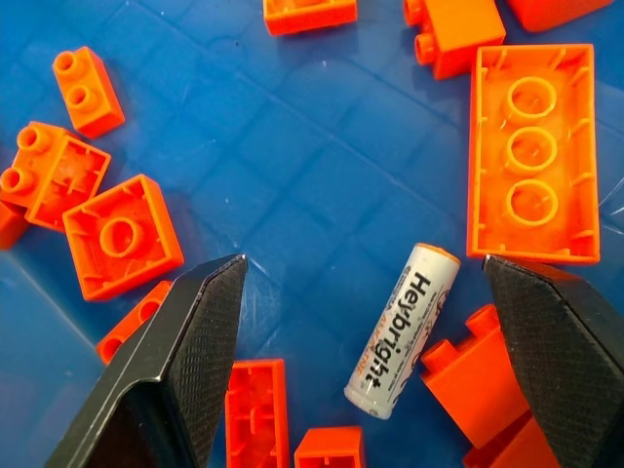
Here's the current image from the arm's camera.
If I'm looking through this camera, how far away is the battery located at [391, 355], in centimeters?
11.1 centimeters.
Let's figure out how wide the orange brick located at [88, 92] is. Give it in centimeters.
1.9 centimeters.
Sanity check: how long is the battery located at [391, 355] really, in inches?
2.0 inches.
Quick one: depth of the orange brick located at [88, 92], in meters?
0.145 meters.
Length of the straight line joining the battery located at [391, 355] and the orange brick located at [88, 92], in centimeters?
14.4 centimeters.
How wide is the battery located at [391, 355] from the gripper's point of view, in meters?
0.014 meters.
